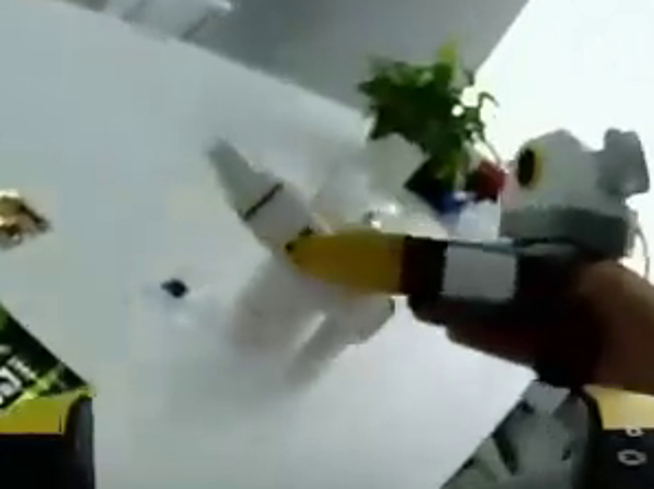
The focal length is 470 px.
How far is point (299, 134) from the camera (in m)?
1.10
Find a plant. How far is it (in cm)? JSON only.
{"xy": [415, 99], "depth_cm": 110.5}
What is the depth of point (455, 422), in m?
0.48
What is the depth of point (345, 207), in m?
0.38
